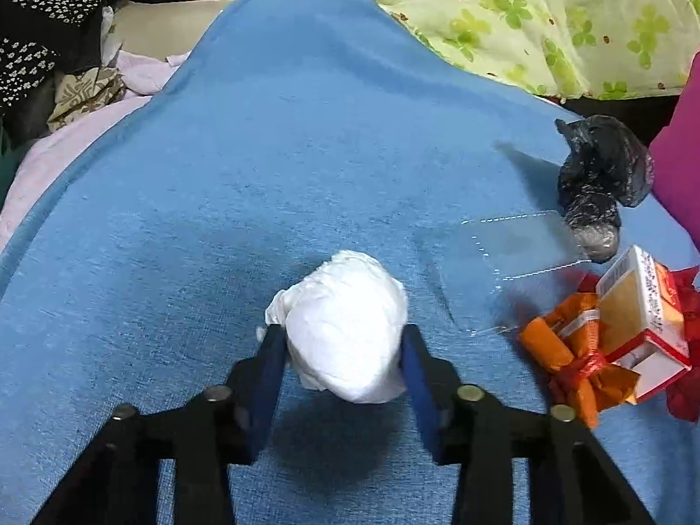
<question>Would the crushed orange wrapper have to move leftward in the image to sit directly above or below the crumpled white paper wad?</question>
<answer>yes</answer>
<question>Should the camera pan left to bring the crushed orange wrapper to the centre of the shot?</question>
<answer>no</answer>
